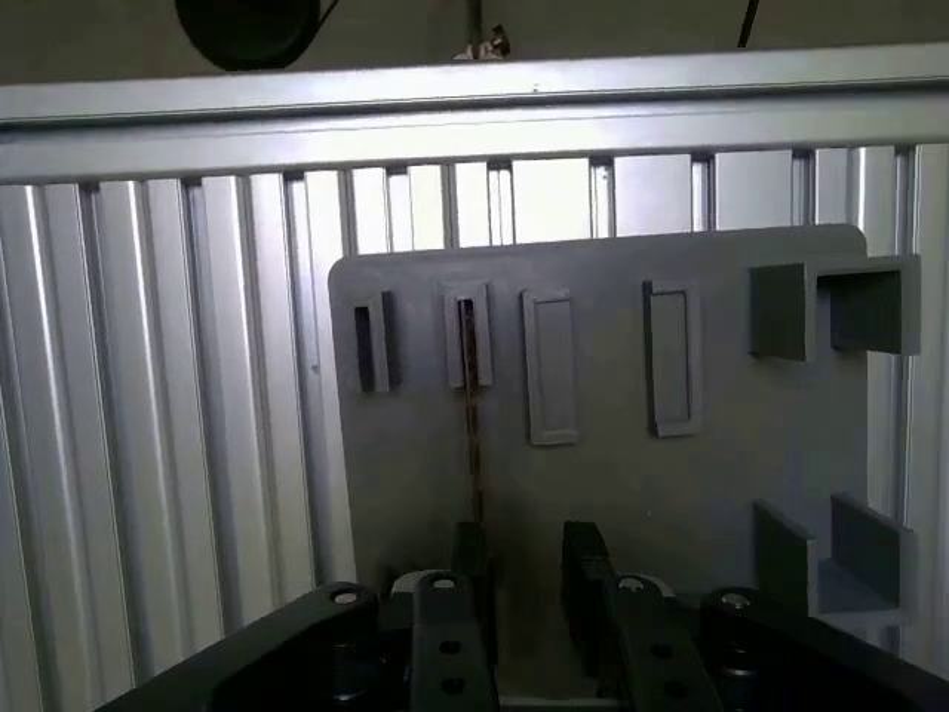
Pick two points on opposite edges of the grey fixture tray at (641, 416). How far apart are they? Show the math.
Physical size ≈ 20.4 cm
Edges: (349, 482), (865, 447)
Size in pixels = √((865 - 349)² + (482 - 447)²) = 517 px
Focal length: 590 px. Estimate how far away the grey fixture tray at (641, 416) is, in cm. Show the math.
Depth = focal length × physical size / size in pixels = 590 × 20.4 / 517 = 23.3 cm
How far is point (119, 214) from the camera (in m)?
0.22
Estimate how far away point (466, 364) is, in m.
0.21
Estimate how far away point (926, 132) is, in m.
0.22
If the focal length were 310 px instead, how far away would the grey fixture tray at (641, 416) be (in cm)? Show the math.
Depth = focal length × physical size / size in pixels = 310 × 20.4 / 517 = 12.2 cm
